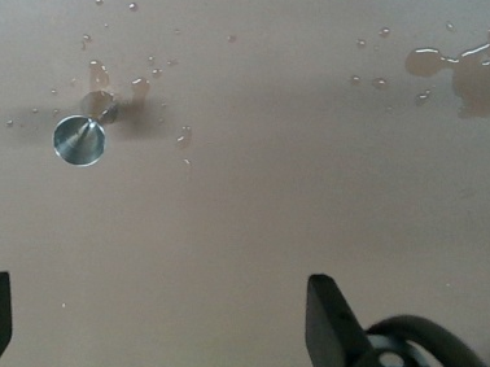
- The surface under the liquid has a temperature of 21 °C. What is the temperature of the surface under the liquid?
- 21 °C.
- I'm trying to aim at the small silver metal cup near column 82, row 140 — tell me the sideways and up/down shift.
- 3.5 inches left, 0.4 inches up
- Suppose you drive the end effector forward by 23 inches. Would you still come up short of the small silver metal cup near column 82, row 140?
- no
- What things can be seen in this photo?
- A small shiny metal cone-shaped object, drops and puddles of liquid, a pale flat surface, and dark gripper parts at the bottom edge.
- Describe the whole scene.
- The camera looks onto a plain, pale greyish-brown surface with wet spots scattered along the upper part. A small, shiny metal piece sits at the upper left, and a larger splash of liquid is at the upper right. Dark parts of the gripper show along the bottom edge.
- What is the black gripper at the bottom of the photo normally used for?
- Grasping and holding objects.
